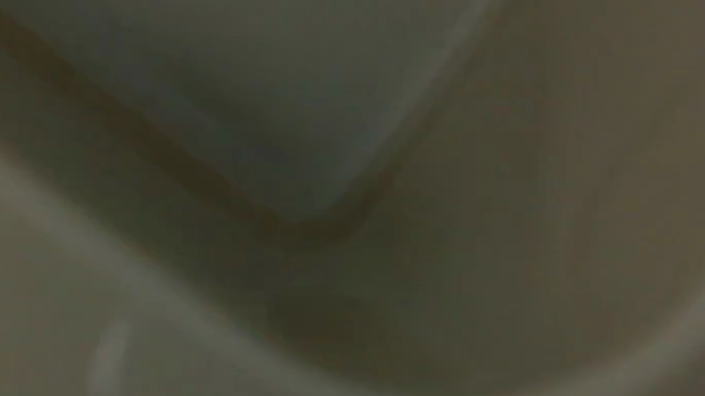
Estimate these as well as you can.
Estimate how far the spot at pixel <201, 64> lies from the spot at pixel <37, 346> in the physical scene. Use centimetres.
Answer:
Roughly 9.9 centimetres.
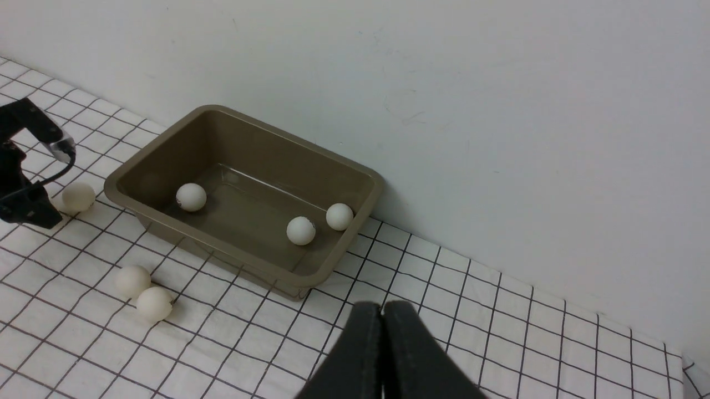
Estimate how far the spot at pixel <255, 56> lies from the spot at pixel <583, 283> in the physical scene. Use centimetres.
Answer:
Roughly 54.9 centimetres.
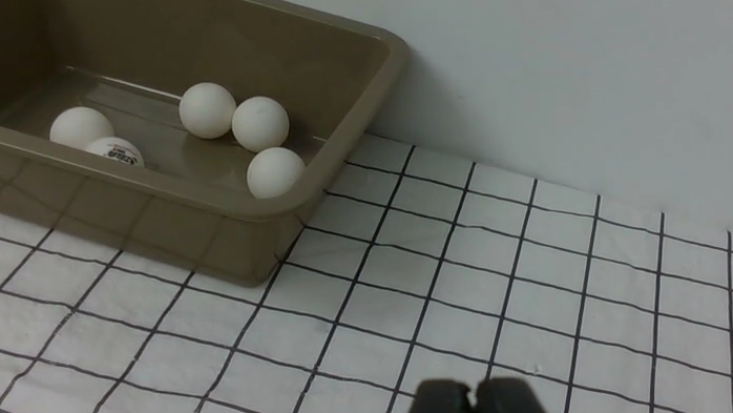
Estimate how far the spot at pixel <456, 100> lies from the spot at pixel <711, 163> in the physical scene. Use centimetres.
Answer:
Roughly 18.9 centimetres.
